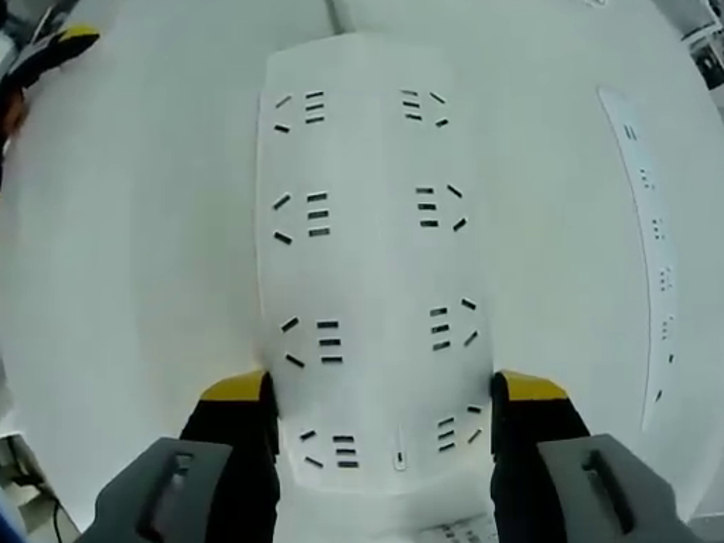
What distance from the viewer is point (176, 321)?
12.7 cm

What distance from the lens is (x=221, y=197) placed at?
128 millimetres

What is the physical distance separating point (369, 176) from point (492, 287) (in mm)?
78

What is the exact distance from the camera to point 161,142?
0.414 feet

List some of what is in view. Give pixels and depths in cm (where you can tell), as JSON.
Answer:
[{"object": "white desk", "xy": [132, 263], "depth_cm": 12.7}, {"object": "white power strip", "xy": [372, 235], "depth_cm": 10.9}, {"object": "long narrow socket rail", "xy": [648, 228]}, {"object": "charger", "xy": [460, 540]}]

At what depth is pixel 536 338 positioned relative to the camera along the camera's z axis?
135mm

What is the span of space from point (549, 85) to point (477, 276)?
5.92 inches

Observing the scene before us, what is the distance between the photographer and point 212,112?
0.13 meters

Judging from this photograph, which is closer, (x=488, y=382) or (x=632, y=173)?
(x=488, y=382)

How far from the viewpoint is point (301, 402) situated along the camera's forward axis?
0.10 metres

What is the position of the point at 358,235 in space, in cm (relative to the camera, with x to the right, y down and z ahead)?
(-0.1, -1.3, 11.0)

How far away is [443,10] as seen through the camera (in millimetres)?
140

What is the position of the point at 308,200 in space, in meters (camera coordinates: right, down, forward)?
(-0.021, -0.027, 0.113)

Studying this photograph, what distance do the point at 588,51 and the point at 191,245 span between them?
0.34m

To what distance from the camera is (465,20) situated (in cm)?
14.1

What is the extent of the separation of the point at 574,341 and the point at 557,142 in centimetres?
12.1
